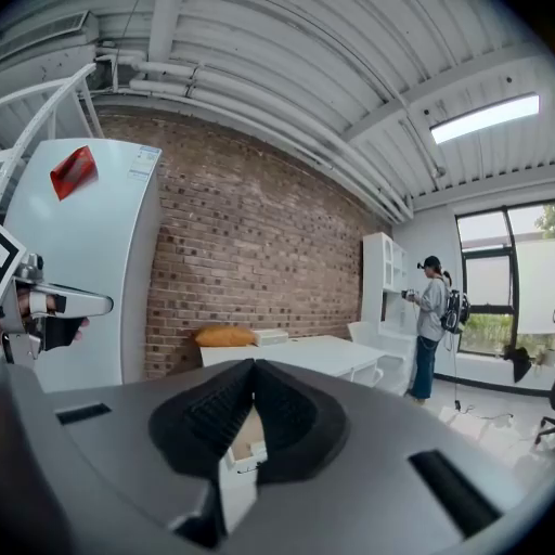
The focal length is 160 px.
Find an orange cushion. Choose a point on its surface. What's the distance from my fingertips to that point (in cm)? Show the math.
Where the fingertips would meet: at (248, 354), depth ≈ 10.7 cm
Orange cushion: at (213, 336), depth ≈ 88.8 cm
Ahead = object depth − fingertip depth = 88.8 − 10.7 = 78.1 cm
Right of the fingertips ≈ -25.6 cm
Down from the fingertips ≈ 28.2 cm
Total distance = √(ahead² + right² + down²) = √(78.1² + (-25.6)² + 28.2²) = 86.9 cm
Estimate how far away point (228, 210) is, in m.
1.120
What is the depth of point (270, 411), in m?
0.086
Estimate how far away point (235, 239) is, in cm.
114.3
